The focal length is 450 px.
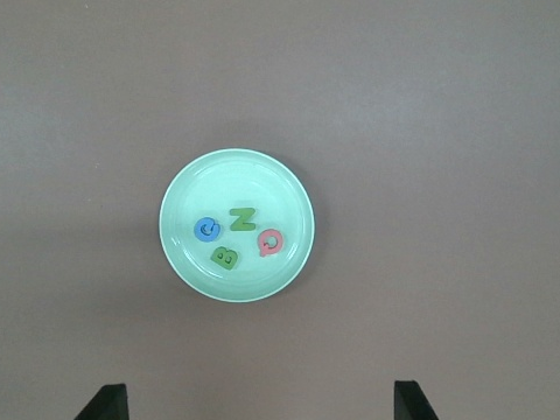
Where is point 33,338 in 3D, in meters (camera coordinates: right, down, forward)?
(-0.348, 0.182, 0.635)

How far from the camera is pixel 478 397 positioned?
2.013ft

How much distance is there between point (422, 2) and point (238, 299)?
1.437ft

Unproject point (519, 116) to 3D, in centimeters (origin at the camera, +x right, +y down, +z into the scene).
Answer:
(30.4, -11.9, 56.7)

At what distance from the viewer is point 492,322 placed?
60.0cm

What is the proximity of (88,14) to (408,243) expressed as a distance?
504mm

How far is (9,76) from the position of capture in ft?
1.94

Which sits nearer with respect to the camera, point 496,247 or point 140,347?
point 496,247

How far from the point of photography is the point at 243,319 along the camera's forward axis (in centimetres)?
61.6

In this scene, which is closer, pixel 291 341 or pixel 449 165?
pixel 449 165

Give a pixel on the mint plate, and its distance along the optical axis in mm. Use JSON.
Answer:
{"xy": [236, 172], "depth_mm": 590}

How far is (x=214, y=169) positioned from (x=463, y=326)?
396 mm

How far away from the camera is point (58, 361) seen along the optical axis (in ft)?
2.09

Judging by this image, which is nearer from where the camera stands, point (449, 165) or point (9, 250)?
point (449, 165)

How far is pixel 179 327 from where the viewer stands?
2.040 ft

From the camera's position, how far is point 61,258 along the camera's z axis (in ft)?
2.03

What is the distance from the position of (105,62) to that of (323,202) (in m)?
0.33

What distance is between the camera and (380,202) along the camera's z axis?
588mm
